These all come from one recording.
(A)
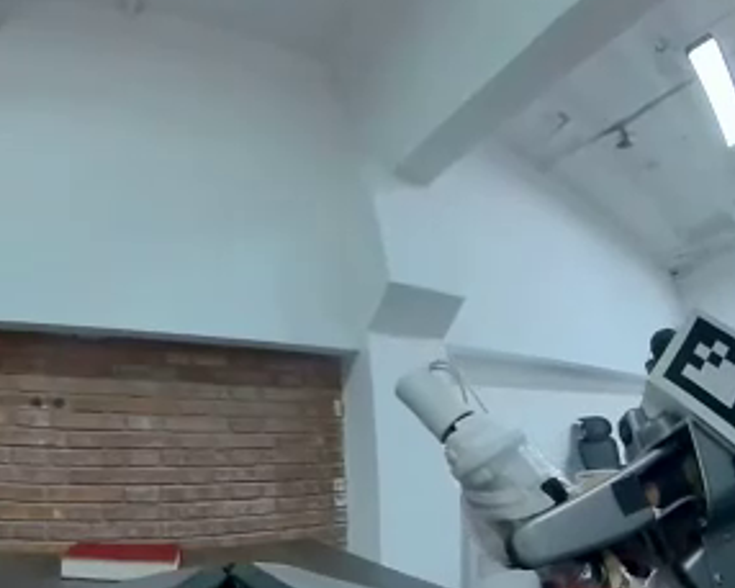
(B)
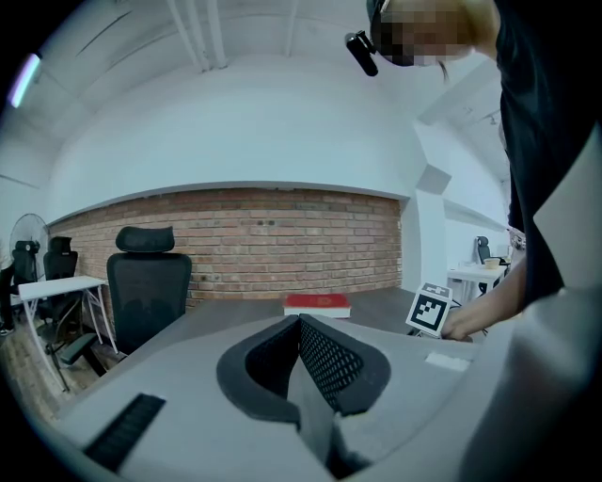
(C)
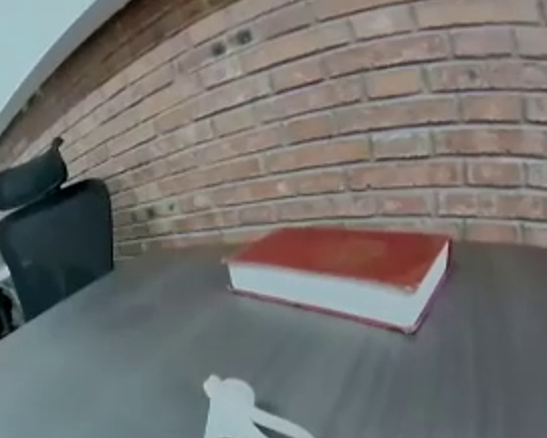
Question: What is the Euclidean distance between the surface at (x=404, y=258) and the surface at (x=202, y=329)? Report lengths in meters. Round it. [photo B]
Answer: About 1.4 m.

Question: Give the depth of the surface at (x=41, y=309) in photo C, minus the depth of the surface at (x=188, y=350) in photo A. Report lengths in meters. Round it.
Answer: -0.4 m.

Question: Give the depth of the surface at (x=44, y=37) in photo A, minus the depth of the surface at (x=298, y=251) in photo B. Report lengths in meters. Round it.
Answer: 0.3 m.

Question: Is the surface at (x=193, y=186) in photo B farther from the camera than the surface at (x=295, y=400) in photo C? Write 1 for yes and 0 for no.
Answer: 1

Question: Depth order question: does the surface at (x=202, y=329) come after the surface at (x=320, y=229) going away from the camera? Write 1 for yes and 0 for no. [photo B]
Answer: 0

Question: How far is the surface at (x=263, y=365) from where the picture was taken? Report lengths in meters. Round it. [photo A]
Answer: About 1.4 m.

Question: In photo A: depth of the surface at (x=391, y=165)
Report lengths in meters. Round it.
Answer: About 1.7 m.

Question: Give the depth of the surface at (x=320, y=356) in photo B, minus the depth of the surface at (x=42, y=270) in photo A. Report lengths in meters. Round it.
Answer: -0.9 m.

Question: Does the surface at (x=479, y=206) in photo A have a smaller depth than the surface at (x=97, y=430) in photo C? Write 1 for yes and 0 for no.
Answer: 0

